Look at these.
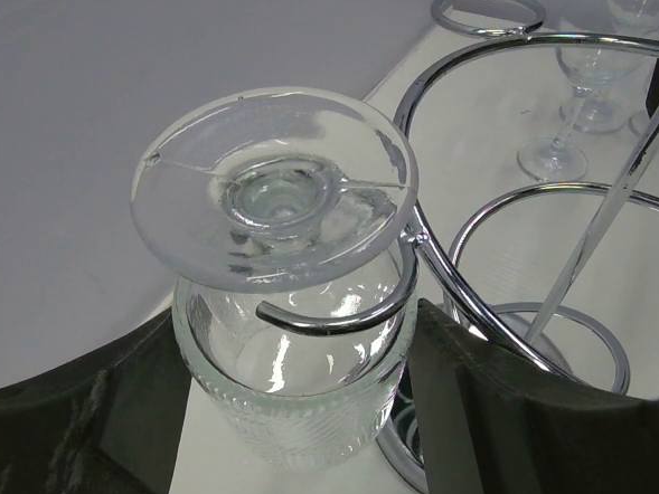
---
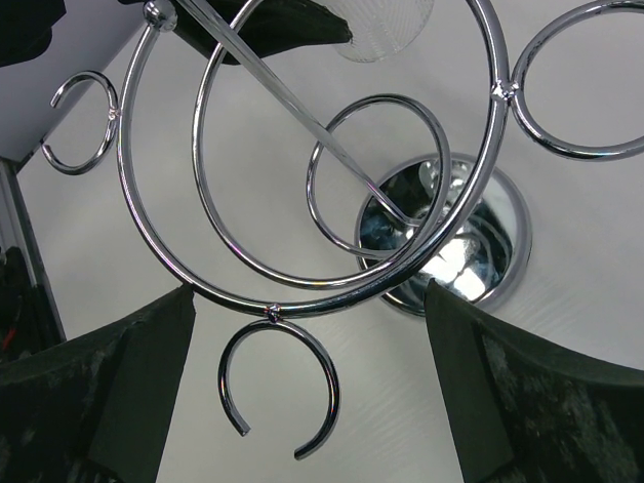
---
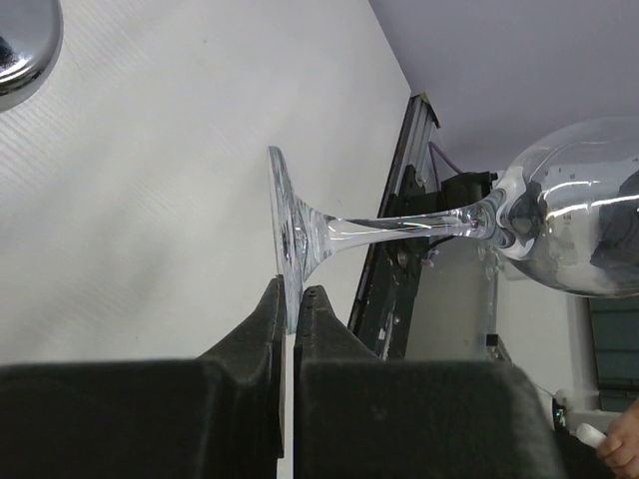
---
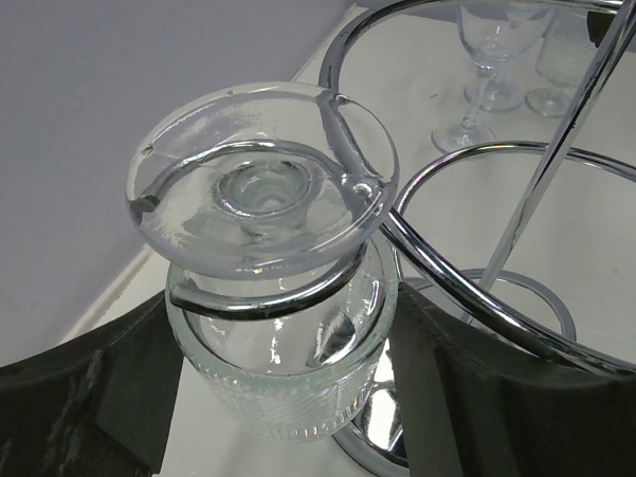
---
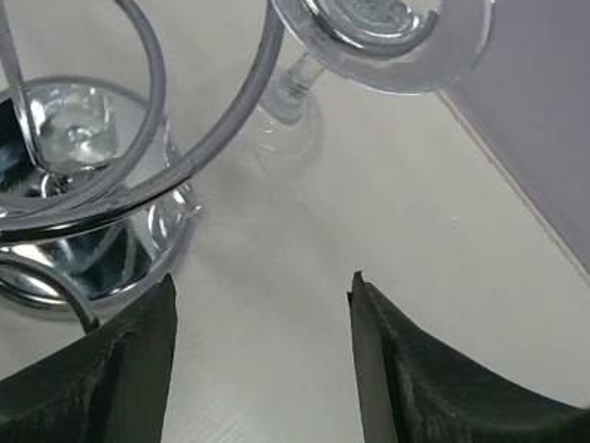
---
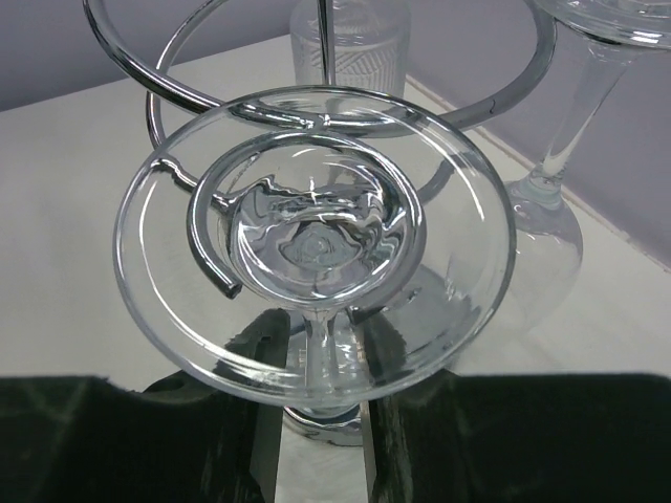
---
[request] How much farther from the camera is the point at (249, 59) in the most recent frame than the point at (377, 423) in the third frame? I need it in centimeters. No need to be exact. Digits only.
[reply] 59
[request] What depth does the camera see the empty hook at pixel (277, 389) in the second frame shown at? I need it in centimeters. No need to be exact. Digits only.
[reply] 39
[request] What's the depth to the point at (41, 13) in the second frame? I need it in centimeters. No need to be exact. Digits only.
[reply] 24
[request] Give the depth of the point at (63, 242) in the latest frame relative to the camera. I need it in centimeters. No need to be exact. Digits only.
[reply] 39
